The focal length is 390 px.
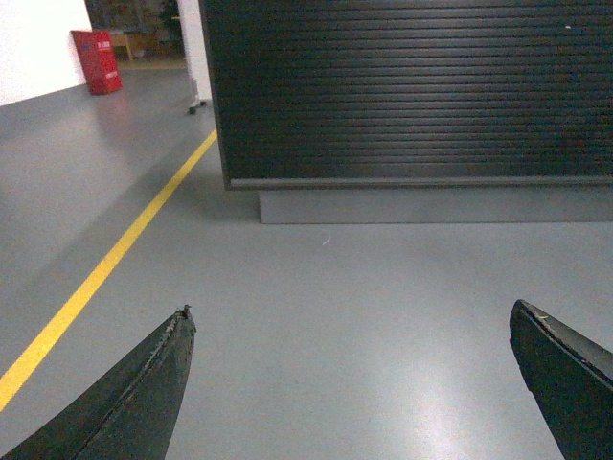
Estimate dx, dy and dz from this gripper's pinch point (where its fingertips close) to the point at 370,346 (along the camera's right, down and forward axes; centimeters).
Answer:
(11.0, 20.9, 73.3)

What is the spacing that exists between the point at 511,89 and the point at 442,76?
0.643ft

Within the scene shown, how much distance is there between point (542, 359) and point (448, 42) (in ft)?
3.636

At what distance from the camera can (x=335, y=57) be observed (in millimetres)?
1026

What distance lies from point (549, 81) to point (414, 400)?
90.5 centimetres

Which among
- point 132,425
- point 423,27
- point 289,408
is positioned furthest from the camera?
point 423,27

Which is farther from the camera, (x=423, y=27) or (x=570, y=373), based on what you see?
(x=423, y=27)

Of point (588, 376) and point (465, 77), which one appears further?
point (465, 77)

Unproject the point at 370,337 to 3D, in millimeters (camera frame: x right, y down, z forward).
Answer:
(121, 219, 855)

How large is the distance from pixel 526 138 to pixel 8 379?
4.514ft

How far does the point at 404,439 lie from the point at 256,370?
31.1 centimetres

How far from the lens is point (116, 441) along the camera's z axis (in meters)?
0.067

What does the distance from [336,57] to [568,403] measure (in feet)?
3.548

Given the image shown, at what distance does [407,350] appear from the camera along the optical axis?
0.821 metres

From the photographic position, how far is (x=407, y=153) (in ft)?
3.708

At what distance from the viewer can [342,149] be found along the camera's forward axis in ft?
3.713

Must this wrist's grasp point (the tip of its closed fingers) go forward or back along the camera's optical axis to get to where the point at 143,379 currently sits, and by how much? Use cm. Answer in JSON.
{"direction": "back", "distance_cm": 2.5}

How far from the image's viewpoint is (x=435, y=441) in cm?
65.3

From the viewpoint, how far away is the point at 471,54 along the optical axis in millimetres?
1016

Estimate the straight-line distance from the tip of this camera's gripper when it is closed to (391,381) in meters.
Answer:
0.719

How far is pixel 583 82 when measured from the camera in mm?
1021

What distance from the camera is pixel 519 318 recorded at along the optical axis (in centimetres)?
9.5

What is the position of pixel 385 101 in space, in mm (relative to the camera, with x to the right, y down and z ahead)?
(195, -384, 1067)

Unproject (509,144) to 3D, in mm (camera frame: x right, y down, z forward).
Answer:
(559, -275, 1108)

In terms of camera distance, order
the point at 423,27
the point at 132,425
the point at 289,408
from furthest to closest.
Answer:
the point at 423,27
the point at 289,408
the point at 132,425

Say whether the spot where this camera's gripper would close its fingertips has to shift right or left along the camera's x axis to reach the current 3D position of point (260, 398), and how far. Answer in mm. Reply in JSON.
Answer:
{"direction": "left", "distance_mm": 114}
